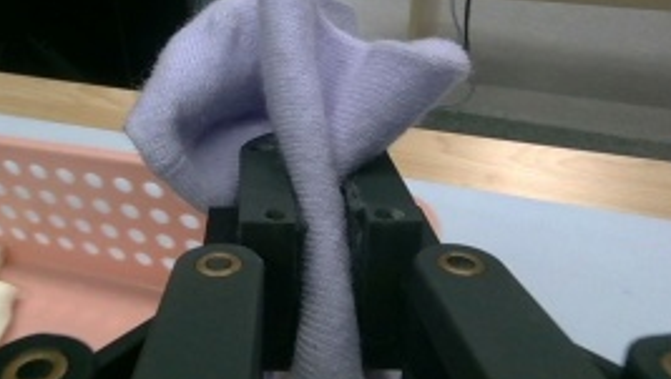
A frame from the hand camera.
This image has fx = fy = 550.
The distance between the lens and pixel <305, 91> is 0.092 meters.
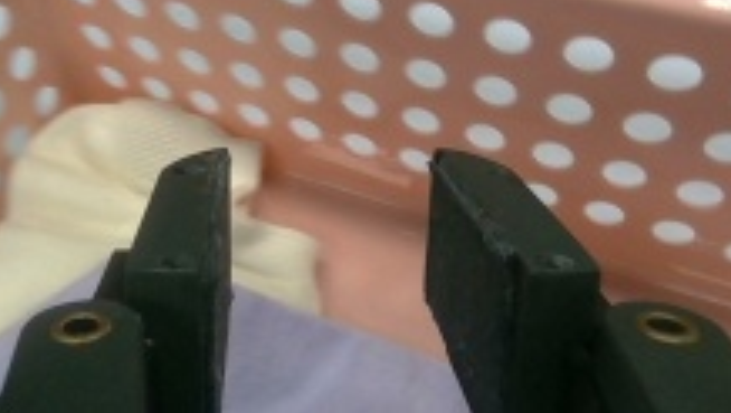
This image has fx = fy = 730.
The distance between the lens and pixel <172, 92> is 0.195 meters.
